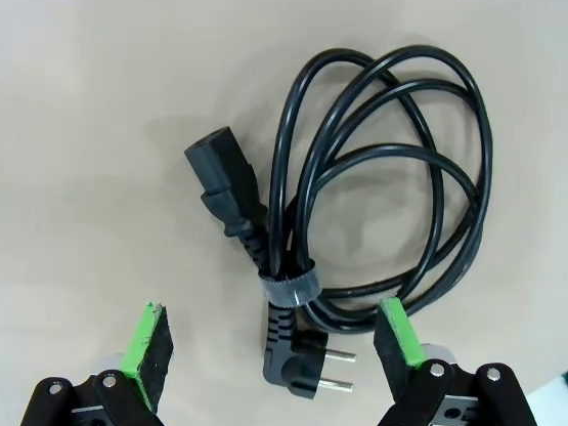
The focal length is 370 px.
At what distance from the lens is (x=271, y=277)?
0.504 ft

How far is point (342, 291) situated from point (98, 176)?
0.13m

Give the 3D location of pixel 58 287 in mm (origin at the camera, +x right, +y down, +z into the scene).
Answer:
(-112, 37, 159)

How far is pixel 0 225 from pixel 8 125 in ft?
0.16

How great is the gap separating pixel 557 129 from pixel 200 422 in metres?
0.30

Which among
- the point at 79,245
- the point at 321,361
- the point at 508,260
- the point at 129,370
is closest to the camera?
the point at 129,370

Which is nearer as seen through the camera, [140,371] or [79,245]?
[140,371]

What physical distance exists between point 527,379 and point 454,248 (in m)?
0.20

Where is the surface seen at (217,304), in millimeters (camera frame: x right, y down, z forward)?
(-33, 46, 180)

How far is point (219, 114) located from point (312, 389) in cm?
14.2

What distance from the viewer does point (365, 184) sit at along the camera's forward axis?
0.18 meters

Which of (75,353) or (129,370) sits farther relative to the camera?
(75,353)

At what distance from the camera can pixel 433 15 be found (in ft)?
0.53

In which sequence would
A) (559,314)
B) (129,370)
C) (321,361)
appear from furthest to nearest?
(559,314)
(321,361)
(129,370)

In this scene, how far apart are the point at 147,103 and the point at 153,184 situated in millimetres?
36

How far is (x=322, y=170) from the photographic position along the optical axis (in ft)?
0.49

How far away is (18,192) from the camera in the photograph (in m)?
0.14

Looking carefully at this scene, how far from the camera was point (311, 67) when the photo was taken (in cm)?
13.8

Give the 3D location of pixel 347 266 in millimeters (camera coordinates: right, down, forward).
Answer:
(33, 28, 189)

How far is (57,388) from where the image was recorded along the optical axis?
0.09 m

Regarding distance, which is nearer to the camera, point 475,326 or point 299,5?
point 299,5

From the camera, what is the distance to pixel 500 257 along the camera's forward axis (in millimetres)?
215

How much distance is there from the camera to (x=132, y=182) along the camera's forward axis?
6.09 inches
